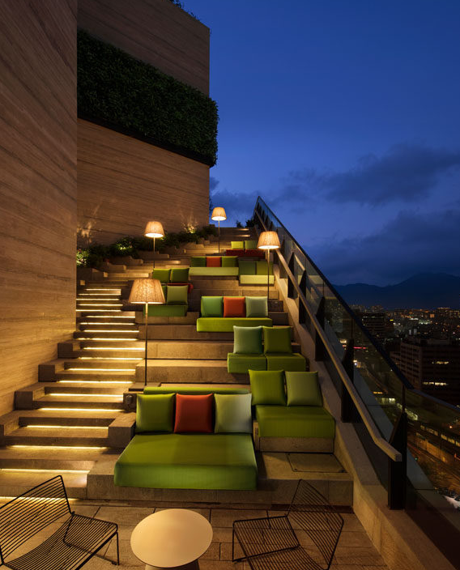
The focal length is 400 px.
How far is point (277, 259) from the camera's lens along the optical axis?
32.6 ft

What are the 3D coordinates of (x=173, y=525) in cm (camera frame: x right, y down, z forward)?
(-39, 164, 272)

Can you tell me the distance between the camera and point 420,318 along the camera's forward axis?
1313 centimetres

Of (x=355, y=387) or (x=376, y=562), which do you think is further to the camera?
(x=355, y=387)

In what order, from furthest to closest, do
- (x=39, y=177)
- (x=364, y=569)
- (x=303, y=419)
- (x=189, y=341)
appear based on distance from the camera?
(x=189, y=341) → (x=39, y=177) → (x=303, y=419) → (x=364, y=569)

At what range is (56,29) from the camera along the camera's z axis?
638 centimetres

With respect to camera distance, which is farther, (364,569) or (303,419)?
(303,419)

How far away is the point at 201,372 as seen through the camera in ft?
19.4

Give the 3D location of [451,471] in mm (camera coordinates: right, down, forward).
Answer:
(1526, 1287, 2789)

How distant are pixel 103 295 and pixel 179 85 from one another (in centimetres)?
1035

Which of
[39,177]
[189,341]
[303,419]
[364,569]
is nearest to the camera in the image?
[364,569]

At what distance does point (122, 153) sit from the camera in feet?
43.5

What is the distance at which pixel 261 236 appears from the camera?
882 cm

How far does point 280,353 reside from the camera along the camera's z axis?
6380mm

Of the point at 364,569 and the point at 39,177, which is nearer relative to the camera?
the point at 364,569

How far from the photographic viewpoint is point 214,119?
16.7 m

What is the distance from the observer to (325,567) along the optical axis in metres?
2.91

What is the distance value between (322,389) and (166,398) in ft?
6.89

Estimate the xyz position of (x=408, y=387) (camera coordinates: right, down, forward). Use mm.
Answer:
(1451, 832, 3269)

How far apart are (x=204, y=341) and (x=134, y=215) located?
25.5 feet

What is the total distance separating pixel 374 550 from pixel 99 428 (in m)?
3.31

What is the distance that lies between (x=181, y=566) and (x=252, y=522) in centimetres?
133

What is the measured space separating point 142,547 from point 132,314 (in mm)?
5600
